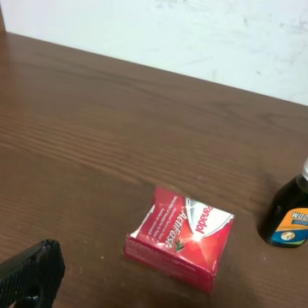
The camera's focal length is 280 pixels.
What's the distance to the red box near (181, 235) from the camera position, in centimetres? 24.7 centimetres
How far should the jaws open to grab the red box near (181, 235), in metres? 0.075 metres
